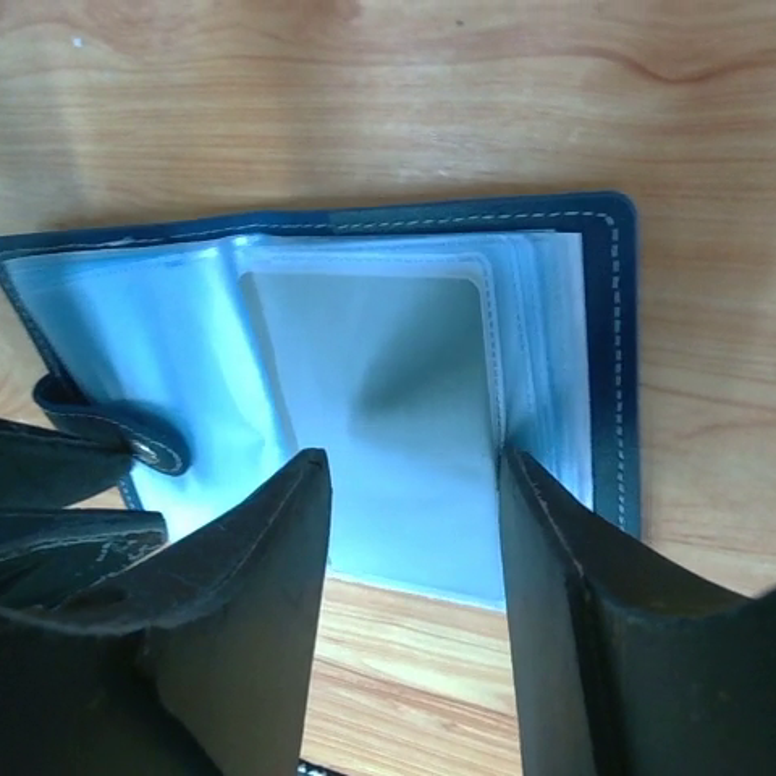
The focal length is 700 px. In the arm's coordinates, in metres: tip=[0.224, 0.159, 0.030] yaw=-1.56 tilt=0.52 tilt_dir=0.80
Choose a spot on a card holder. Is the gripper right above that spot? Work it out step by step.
Card holder: pixel (404, 335)
Where the gripper would land: (405, 437)
Gap right in the picture ≈ 0.000 m
Gap up in the picture ≈ 0.026 m
Picture right, in the arm's axes = (cos(yaw), sin(yaw)) = (cos(-1.56), sin(-1.56)) = (0.011, -1.000)
Picture up, in the arm's axes = (-sin(yaw), cos(yaw)) = (1.000, 0.011)
Move = gap right × picture right + gap up × picture up = 0.000 × (0.011, -1.000) + 0.026 × (1.000, 0.011) = (0.026, 0.000) m
Target = tip + move = (0.224, 0.159) + (0.026, 0.000) = (0.250, 0.159) m
Distance to move = √(0.026² + 0.000²) = 0.026 m
Lined up (within 0.02 m)? 0.026 ≥ 0.02, so no
